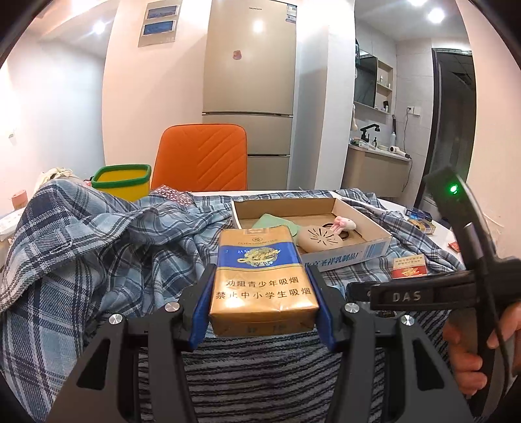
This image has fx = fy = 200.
I'm about to grab the box at (263, 293). How wide is it?
A) 4.8 centimetres B) 2.6 centimetres
A) 4.8 centimetres
